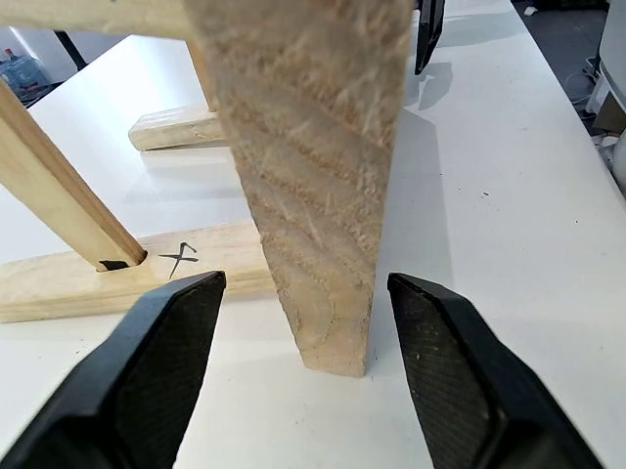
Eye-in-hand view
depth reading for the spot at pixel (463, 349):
6 cm
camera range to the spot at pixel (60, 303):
16 cm
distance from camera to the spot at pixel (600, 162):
19 cm
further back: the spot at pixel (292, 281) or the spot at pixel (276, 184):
the spot at pixel (292, 281)
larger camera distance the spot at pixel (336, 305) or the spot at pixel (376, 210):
the spot at pixel (336, 305)
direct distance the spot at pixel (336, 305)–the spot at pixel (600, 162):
21 cm
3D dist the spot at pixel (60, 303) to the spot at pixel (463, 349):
20 cm
